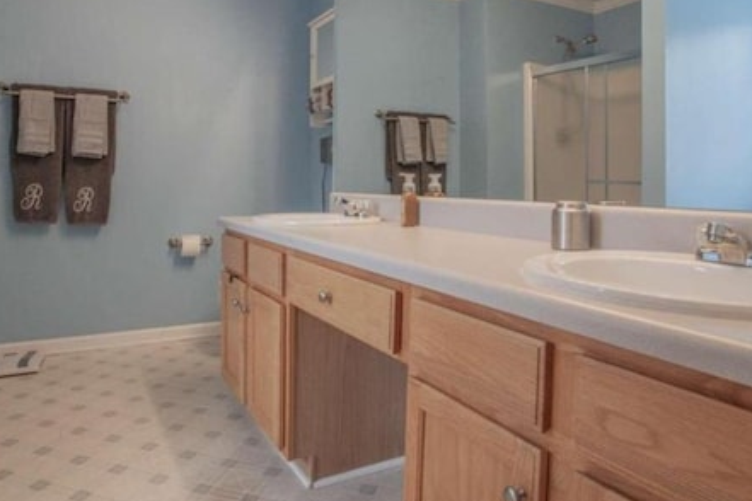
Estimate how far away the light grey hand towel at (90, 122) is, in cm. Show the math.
Edges: (92, 94), (89, 158)
Actual span ~ 33.3 cm
Span in the image = sqrt((92 - 89)**2 + (158 - 94)**2) = 64 px
Focal length ~ 520 px
Depth = focal length * actual span / span in the image = 520 * 33.3 / 64 = 270.6 cm
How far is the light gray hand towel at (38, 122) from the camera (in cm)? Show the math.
Edges: (37, 89), (35, 156)
Actual span ~ 32.9 cm
Span in the image = sqrt((37 - 35)**2 + (156 - 89)**2) = 67 px
Depth = focal length * actual span / span in the image = 520 * 32.9 / 67 = 255.3 cm
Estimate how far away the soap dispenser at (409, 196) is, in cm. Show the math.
Edges: (410, 173), (410, 227)
Actual span ~ 18.2 cm
Span in the image = 227 - 173 = 54 px
Depth = focal length * actual span / span in the image = 520 * 18.2 / 54 = 175.3 cm
